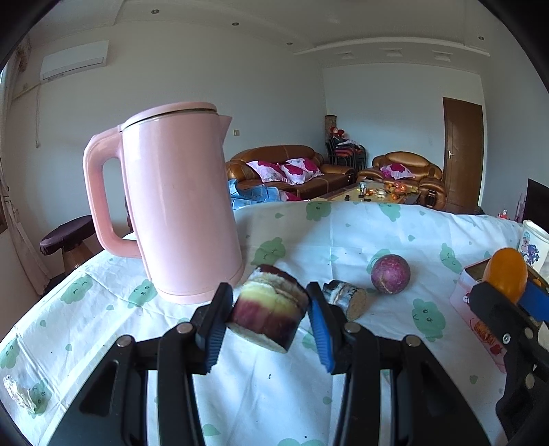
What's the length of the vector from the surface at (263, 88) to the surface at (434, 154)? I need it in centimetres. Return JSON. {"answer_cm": 334}
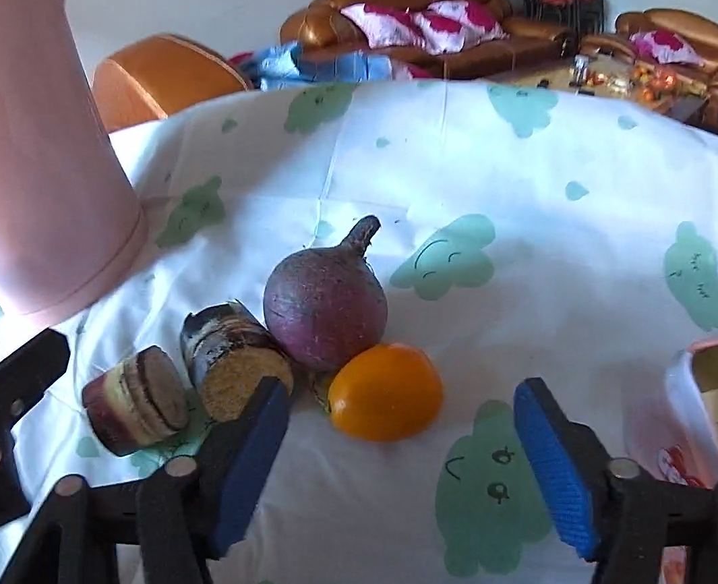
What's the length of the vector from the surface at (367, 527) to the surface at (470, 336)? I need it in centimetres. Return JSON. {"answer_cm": 9}
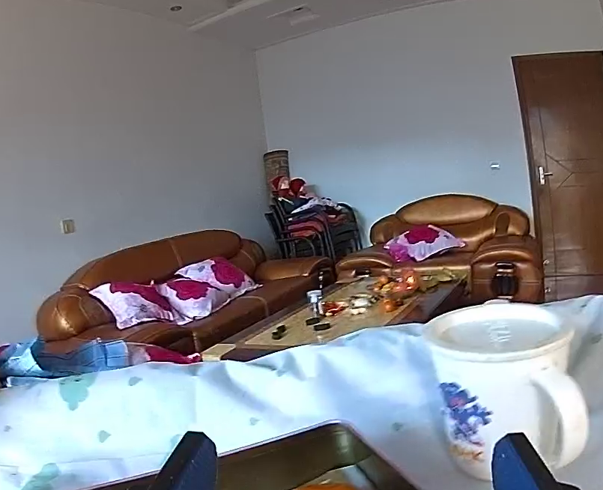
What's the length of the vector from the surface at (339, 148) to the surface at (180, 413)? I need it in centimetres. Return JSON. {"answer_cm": 441}
